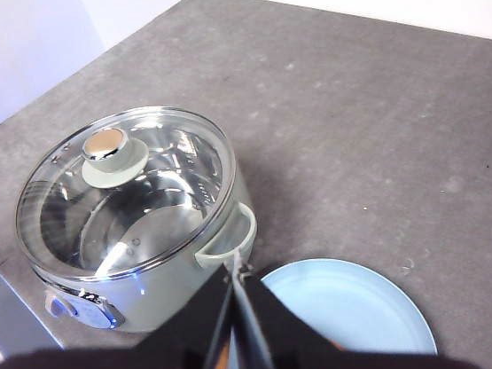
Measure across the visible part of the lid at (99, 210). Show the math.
Physical size ~ 23.3 cm
Edge pixels: (29, 257), (220, 129)
Size in the image = sqrt((220 - 29)**2 + (257 - 129)**2) = 230 px
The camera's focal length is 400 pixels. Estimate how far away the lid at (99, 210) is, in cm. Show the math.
Distance = focal length * physical size / size in the image = 400 * 23.3 / 230 = 40.5 cm
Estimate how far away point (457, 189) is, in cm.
49.9
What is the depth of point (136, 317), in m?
0.40
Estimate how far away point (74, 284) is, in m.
0.36
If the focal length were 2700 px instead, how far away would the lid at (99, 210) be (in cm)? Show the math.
Distance = focal length * physical size / size in the image = 2700 * 23.3 / 230 = 273.5 cm
